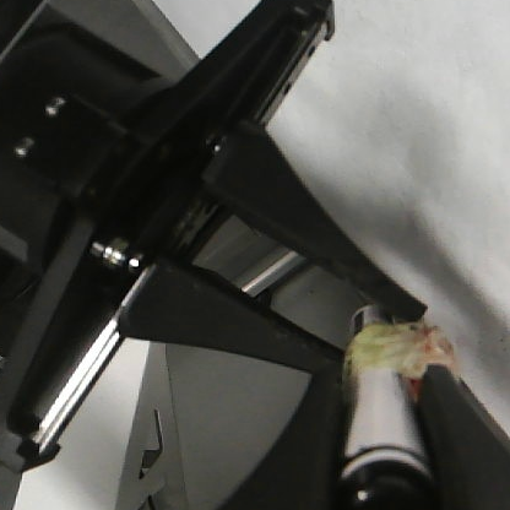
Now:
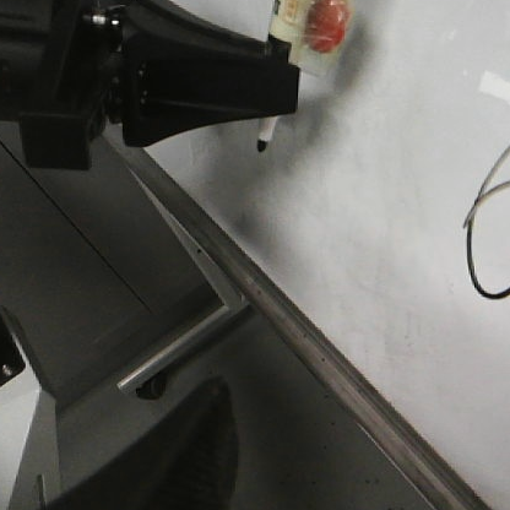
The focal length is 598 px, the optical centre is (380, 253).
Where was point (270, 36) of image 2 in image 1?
moved
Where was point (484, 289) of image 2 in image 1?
out of view
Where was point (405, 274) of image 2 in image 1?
[502, 273]
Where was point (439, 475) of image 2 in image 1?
out of view
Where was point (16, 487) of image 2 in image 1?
[132, 426]
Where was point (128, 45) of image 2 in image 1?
moved
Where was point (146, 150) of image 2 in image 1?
hidden
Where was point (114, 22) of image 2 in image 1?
moved
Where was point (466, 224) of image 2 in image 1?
out of view
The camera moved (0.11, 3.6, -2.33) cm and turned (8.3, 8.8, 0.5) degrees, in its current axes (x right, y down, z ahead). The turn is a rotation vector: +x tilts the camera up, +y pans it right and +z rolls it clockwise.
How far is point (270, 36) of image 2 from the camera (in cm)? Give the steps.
In image 1: it moved, so can't triangulate
Depth by eye ~ 25.2 cm
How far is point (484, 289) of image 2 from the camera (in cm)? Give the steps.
In image 1: out of view, so can't triangulate
Depth by eye ~ 24.7 cm
